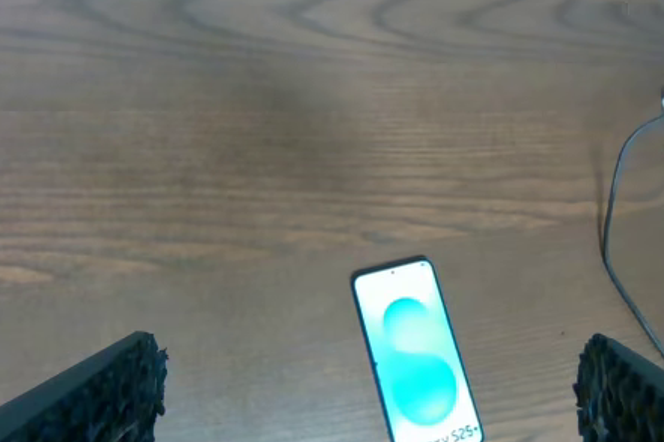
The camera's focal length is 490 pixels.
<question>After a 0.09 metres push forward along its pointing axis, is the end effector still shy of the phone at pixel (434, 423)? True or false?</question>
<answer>true</answer>
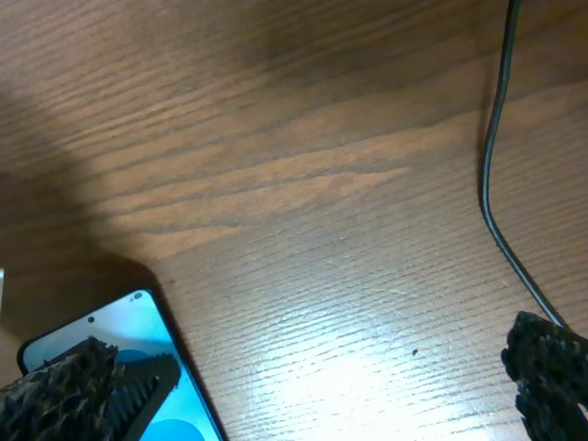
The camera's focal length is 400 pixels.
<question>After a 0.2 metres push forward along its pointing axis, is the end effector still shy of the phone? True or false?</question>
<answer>false</answer>
